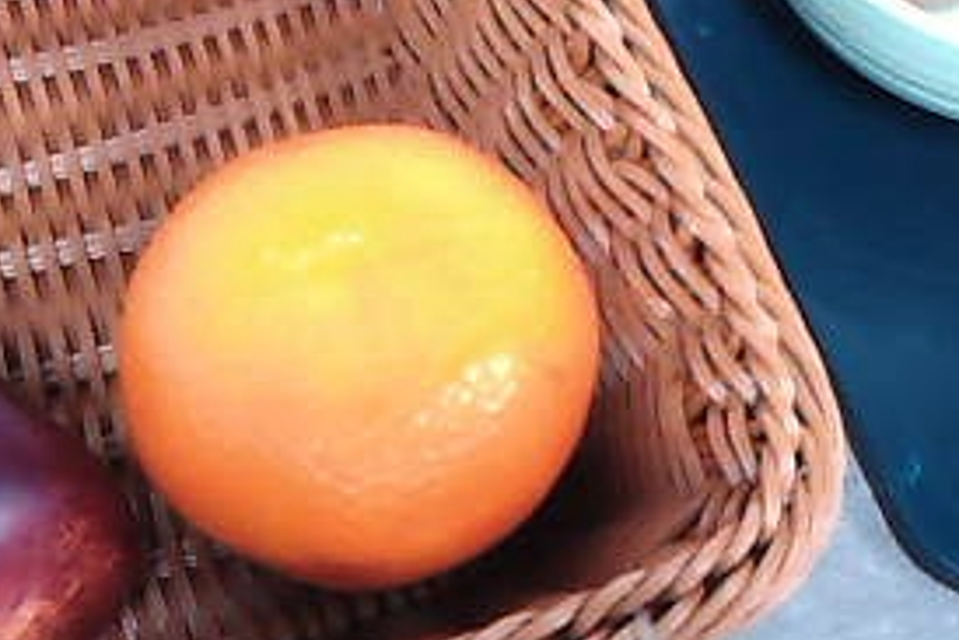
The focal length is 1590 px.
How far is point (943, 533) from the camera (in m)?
0.30
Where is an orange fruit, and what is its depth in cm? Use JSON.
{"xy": [358, 309], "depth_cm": 24.2}
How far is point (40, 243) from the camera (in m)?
0.31
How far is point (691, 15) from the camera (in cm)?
35.8
